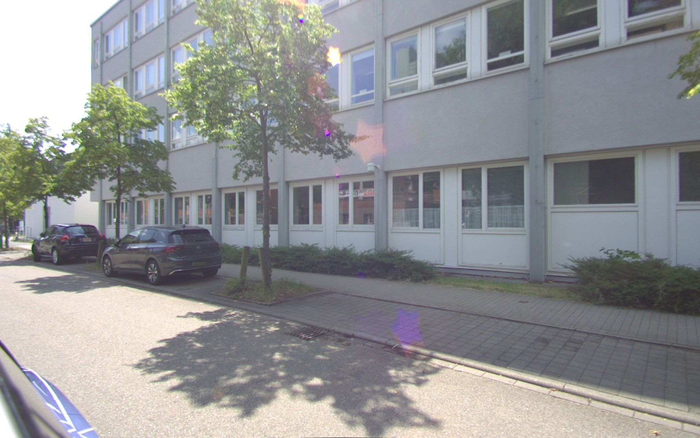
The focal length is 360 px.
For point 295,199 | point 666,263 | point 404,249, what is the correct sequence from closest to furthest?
point 666,263, point 404,249, point 295,199

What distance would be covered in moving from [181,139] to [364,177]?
1219cm

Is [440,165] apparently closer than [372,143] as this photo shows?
Yes

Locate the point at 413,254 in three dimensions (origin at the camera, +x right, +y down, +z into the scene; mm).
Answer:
(2134, 1108, 11324)

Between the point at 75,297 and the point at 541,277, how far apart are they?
34.7 feet

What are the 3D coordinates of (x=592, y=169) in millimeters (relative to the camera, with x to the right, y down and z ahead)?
(5905, -1106, 8652)

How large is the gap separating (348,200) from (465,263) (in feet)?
14.6

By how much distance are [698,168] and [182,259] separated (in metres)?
11.6

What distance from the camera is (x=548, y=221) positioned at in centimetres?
909

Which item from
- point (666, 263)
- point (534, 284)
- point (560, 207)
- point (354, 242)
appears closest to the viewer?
point (666, 263)

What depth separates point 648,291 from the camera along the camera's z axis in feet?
19.5

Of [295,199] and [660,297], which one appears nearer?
[660,297]

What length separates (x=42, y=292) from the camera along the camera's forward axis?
325 inches

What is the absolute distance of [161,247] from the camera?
897 cm

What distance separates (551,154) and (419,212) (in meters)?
3.82

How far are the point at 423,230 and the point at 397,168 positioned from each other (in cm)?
207

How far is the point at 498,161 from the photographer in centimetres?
990

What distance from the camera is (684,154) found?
302 inches

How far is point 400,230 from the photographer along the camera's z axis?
11618mm

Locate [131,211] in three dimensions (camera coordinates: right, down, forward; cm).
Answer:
(-1346, -37, 2290)

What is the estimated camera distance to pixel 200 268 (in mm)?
9314

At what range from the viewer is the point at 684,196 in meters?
7.63

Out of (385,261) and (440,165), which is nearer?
(385,261)
